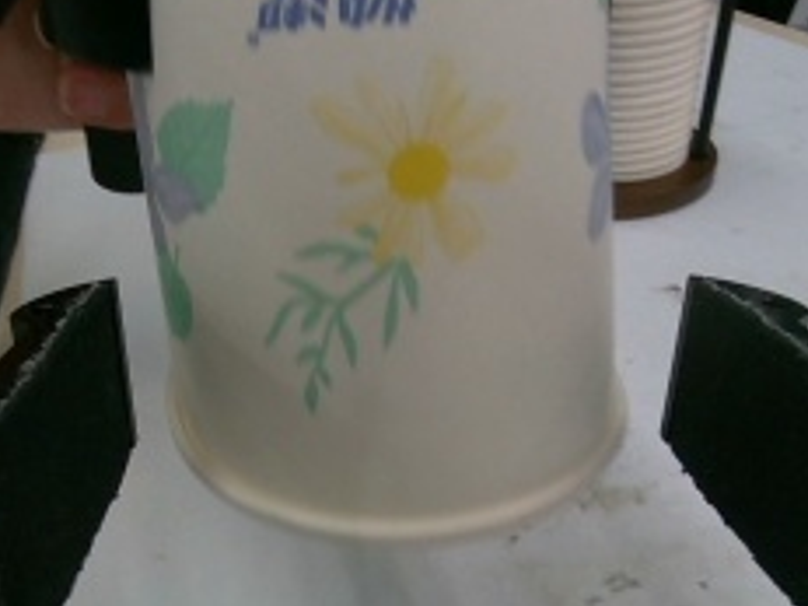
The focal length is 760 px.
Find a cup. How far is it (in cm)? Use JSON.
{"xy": [372, 96], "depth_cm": 8.4}
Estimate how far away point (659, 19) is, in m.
0.308
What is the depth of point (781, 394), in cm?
8.7
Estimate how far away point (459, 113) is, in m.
0.085
